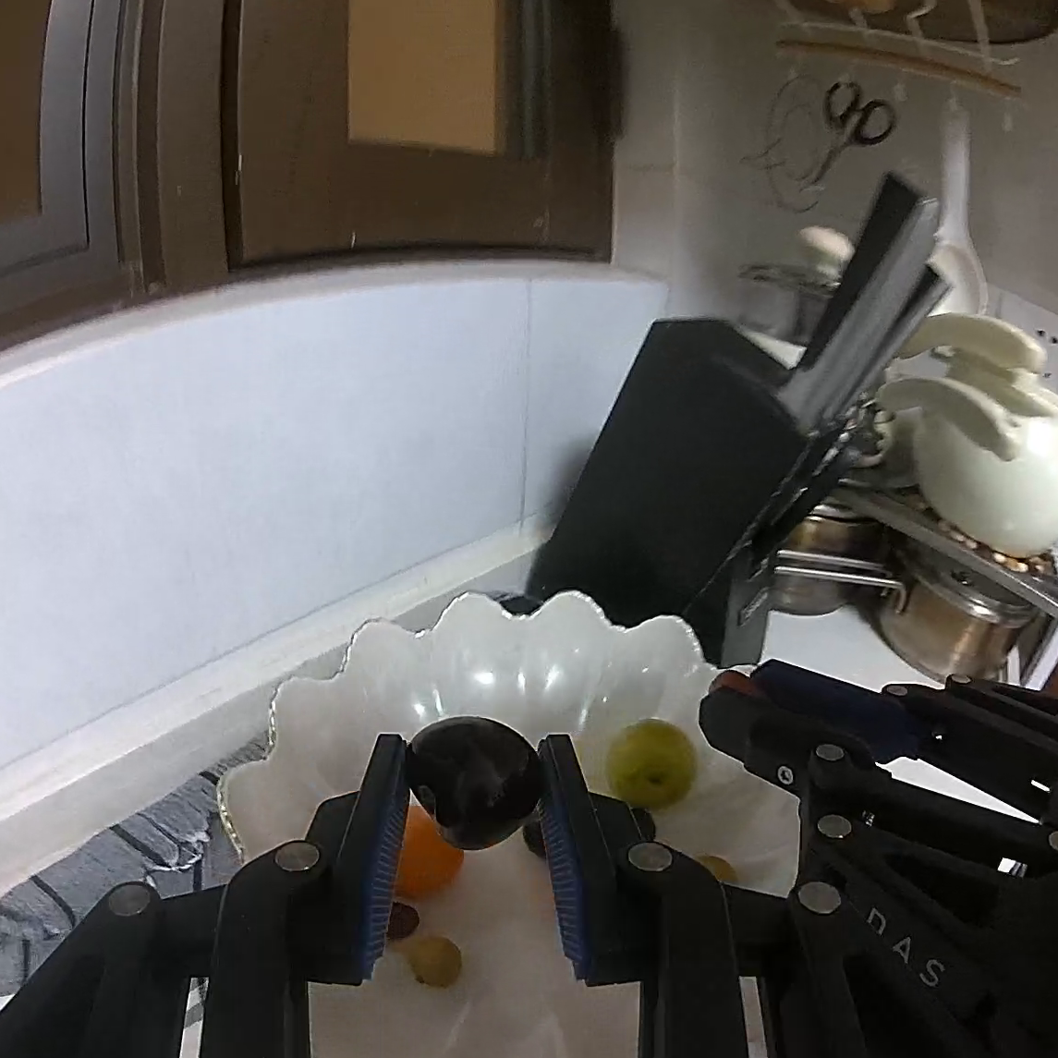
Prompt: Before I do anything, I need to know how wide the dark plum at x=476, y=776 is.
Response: About 1.0 inches.

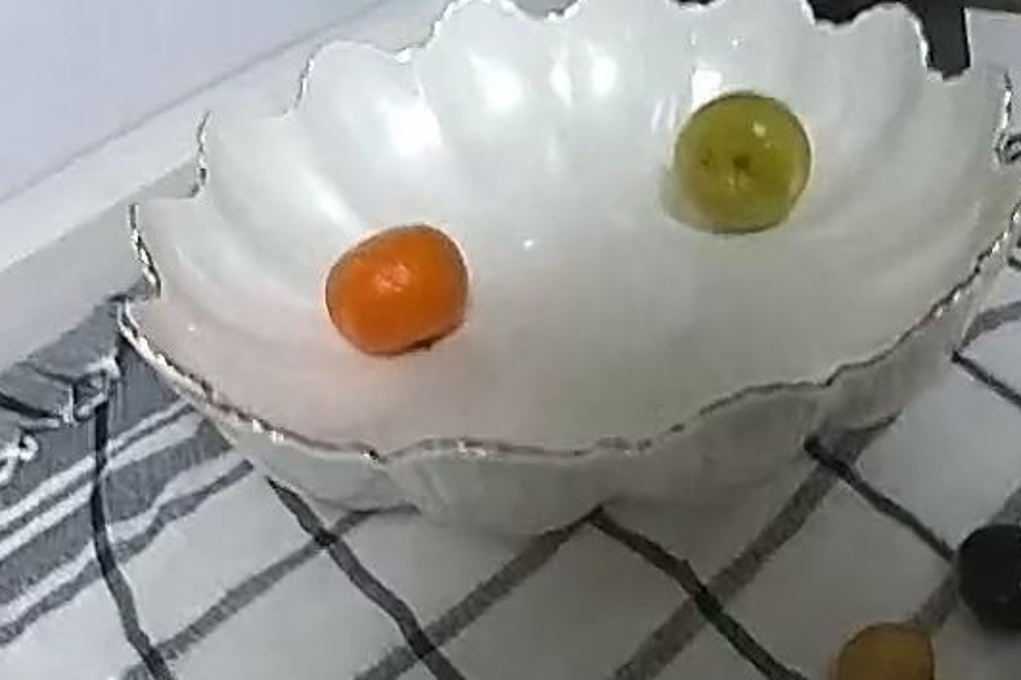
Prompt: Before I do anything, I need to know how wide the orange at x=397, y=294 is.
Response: About 1.8 inches.

